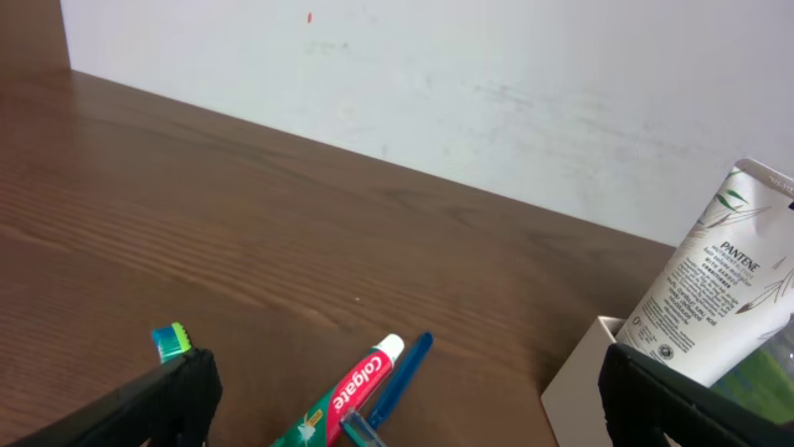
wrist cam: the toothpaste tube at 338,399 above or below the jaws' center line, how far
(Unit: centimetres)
down 13.5
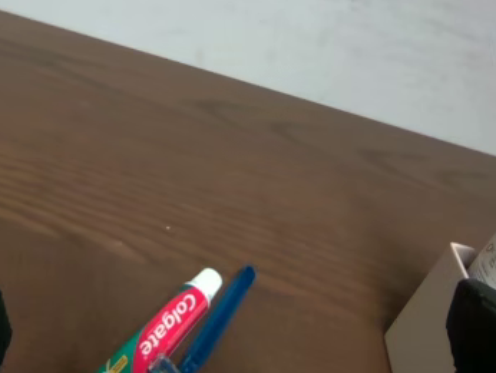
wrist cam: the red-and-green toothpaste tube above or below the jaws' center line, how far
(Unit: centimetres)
down 13.6
